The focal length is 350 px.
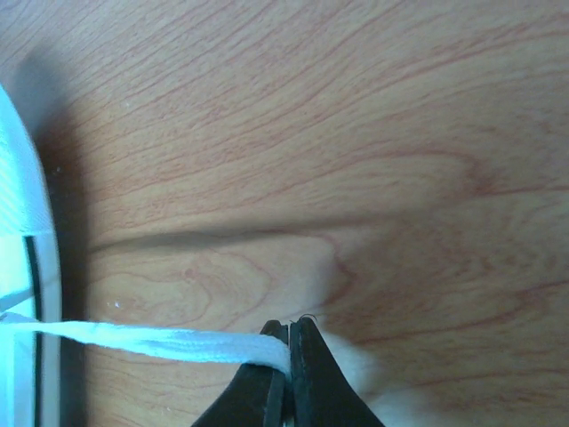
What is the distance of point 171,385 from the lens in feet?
0.474

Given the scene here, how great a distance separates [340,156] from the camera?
0.335ft

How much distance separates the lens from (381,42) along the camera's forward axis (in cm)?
9.5

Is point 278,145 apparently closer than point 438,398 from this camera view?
No

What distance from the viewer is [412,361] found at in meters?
0.092

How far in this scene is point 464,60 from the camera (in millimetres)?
84

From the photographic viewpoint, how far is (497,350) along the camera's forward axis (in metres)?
0.082

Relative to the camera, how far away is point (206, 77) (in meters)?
0.130

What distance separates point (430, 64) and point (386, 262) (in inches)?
2.09

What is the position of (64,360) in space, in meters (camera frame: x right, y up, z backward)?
(-0.123, -0.082, -0.192)

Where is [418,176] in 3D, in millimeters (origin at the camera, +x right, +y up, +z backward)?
(35, 9, -91)

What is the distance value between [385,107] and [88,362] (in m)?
0.188

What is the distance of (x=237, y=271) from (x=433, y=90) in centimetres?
8.3

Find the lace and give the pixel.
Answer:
(133,337)

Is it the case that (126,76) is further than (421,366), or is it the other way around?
(126,76)

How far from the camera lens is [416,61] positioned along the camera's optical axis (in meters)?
0.090

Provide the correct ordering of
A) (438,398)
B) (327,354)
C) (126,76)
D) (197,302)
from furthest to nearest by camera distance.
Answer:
(126,76), (197,302), (438,398), (327,354)

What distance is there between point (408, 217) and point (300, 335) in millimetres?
42
